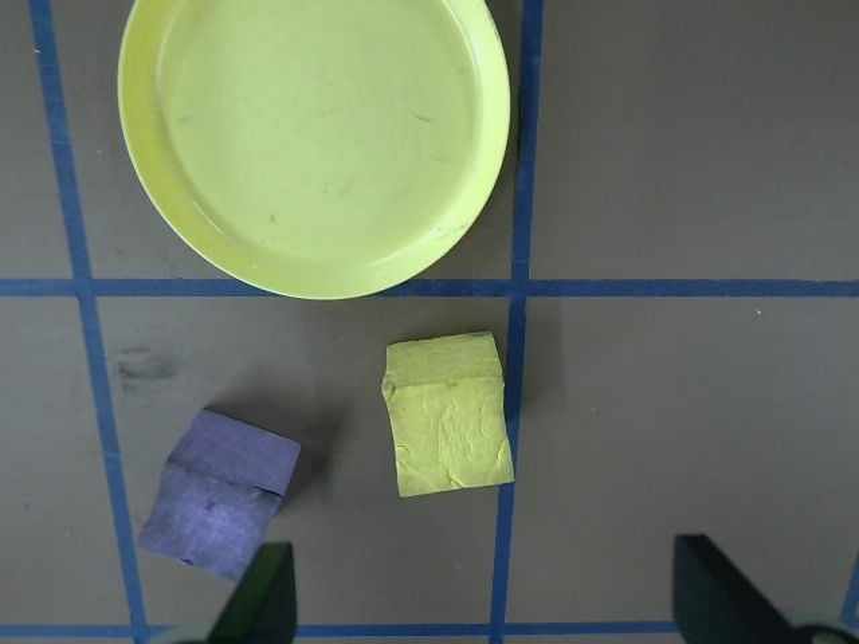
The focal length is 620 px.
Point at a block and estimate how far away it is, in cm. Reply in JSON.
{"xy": [443, 385], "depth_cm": 29.7}
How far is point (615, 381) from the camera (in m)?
0.364
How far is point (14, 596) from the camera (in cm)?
40.5
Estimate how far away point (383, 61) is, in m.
0.306
